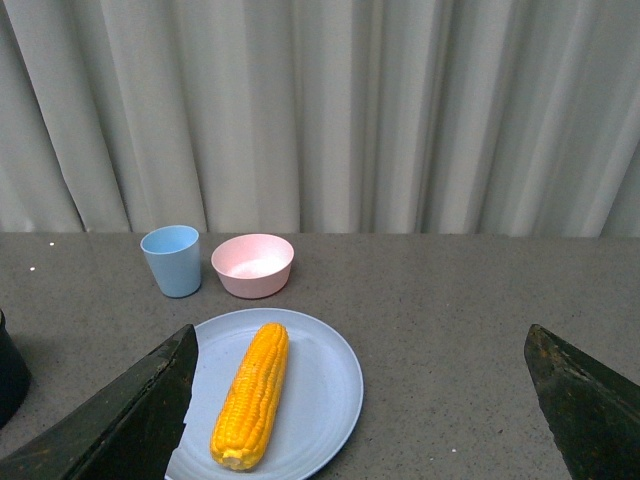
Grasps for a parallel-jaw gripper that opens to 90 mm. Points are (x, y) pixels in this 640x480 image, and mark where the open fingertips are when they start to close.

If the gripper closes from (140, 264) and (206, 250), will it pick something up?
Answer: Yes

